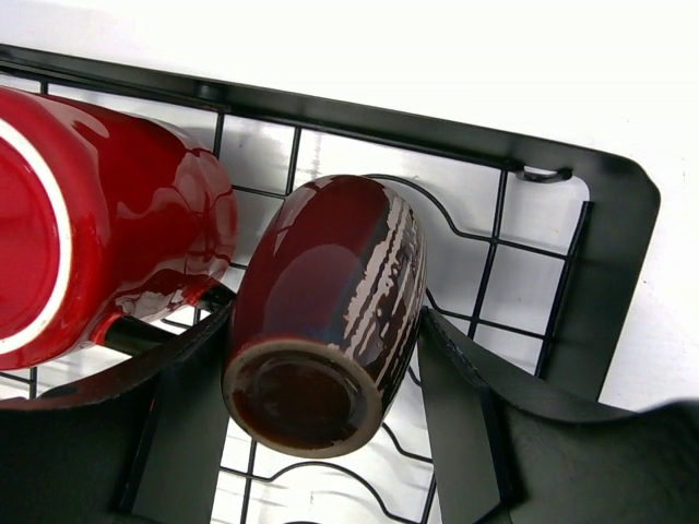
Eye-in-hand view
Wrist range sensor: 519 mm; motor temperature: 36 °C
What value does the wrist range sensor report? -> The wrist range sensor reports 519 mm.
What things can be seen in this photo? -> A bright red mug, a dark red-brown cup, a black wire rack, black gripper fingers and a white surface are in view.
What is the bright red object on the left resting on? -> On the black wire rack
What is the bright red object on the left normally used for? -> It is normally used for drinking hot drinks such as coffee or tea.
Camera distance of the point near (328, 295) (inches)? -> Depth: 4.3 inches.
